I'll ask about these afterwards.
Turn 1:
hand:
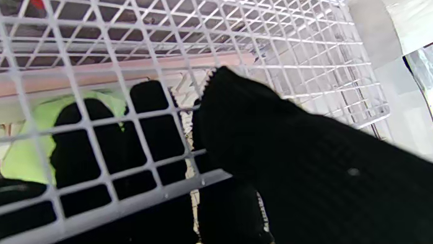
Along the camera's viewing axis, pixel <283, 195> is 6 cm out.
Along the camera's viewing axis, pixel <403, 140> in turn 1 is 80 cm out.
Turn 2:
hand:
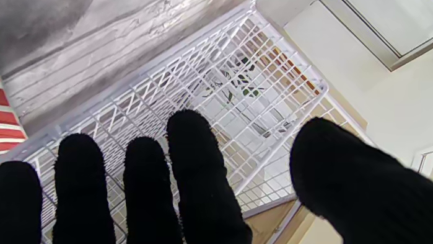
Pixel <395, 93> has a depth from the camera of 78 cm.
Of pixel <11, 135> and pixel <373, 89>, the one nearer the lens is pixel <11, 135>.
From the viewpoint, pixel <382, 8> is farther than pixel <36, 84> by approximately 65 cm.
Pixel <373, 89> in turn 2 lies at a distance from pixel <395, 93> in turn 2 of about 4 cm.
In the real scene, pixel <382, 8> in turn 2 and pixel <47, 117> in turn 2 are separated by 81 cm, point to point.
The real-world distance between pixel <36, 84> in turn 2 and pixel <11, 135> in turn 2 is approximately 3 cm.
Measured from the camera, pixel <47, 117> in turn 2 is 19 cm away.
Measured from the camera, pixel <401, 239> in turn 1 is 5 cm away.
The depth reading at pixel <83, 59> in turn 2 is 18 cm.
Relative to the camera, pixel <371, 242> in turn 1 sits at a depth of 5 cm.
